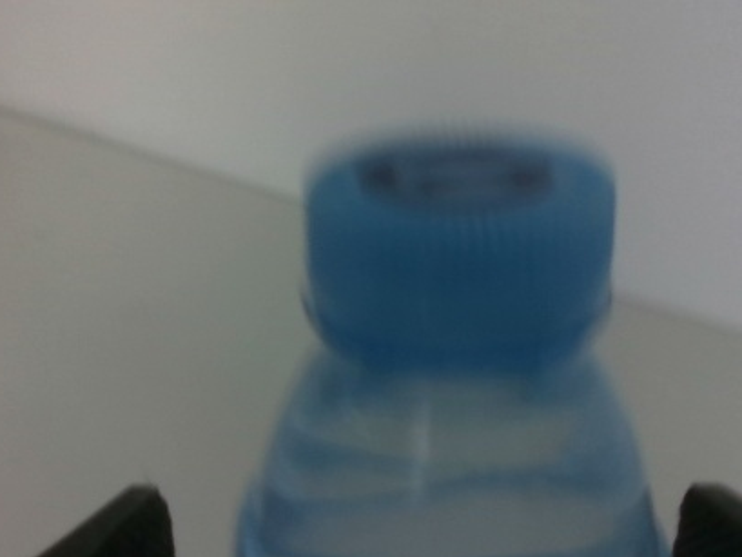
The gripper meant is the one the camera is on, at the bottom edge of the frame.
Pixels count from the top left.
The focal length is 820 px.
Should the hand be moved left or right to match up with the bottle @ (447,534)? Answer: right
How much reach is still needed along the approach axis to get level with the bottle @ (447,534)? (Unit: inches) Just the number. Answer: 4.8
